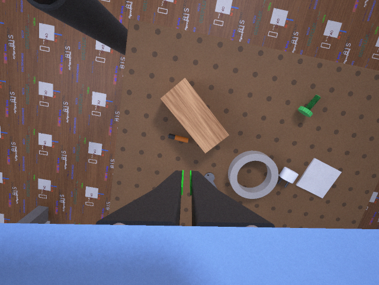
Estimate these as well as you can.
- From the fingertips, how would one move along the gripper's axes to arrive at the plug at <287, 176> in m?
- 0.221 m right, 0.137 m down and 0.296 m forward, relative to the hand.
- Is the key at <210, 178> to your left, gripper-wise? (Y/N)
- N
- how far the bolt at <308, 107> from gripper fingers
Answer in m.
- The fingertips are 0.392 m from the bolt at <308, 107>.
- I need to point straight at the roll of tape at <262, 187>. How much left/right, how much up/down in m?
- 0.169 m right and 0.169 m down.
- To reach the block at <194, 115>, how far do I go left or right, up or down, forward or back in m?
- Roughly 0.012 m right, 0.000 m up and 0.261 m forward.
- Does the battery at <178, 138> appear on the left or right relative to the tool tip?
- Looks like left.
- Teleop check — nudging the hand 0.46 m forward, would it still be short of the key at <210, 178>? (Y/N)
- N
